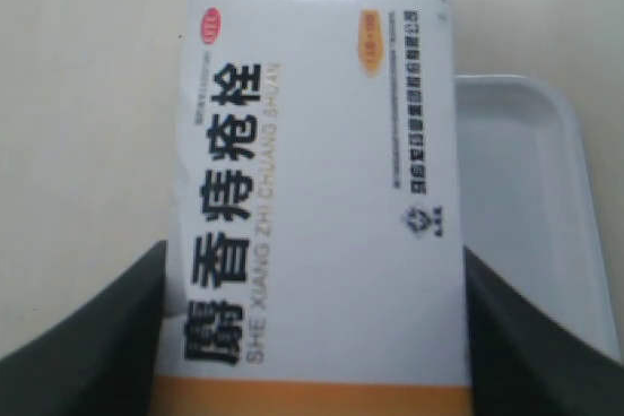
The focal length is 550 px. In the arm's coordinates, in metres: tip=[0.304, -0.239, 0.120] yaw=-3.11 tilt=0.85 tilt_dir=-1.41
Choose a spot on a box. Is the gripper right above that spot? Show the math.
Box: at (347, 329)
Where the gripper would land: (361, 355)
Error right in the picture ≈ 0.009 m (measured parallel to the ground, though from here the point appears left of the landing spot)
Error up in the picture ≈ -0.013 m (measured parallel to the ground, though from here the point appears above the landing spot)
Picture right, in the arm's axes = (cos(yaw), sin(yaw)) = (cos(-3.11), sin(-3.11)) = (-1.000, -0.032)
Picture up, in the arm's axes = (-sin(yaw), cos(yaw)) = (0.032, -1.000)
Move = error right · picture right + error up · picture up = 0.009 · (-1.000, -0.032) + (-0.013) · (0.032, -1.000) = (-0.009, 0.013) m
Goal = tip + move = (0.304, -0.239) + (-0.009, 0.013) = (0.295, -0.226) m
Length of the move = √((-0.009)² + 0.013²) = 0.016 m
Lined up (within 0.02 m)? 0.016 < 0.02, so yes
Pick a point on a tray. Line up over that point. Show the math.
Tray: at (528, 213)
Where the gripper would land: (361, 355)
Error right in the picture ≈ 0.081 m
Error up in the picture ≈ 0.061 m
Picture right, in the arm's axes = (cos(yaw), sin(yaw)) = (cos(-3.11), sin(-3.11)) = (-1.000, -0.032)
Picture up, in the arm's axes = (-sin(yaw), cos(yaw)) = (0.032, -1.000)
Move = error right · picture right + error up · picture up = 0.081 · (-1.000, -0.032) + 0.061 · (0.032, -1.000) = (-0.079, -0.064) m
Goal = tip + move = (0.304, -0.239) + (-0.079, -0.064) = (0.225, -0.303) m
Length of the move = √((-0.079)² + (-0.064)²) = 0.102 m
Lined up before moving (within 0.02 m)? 0.102 ≥ 0.02, so no
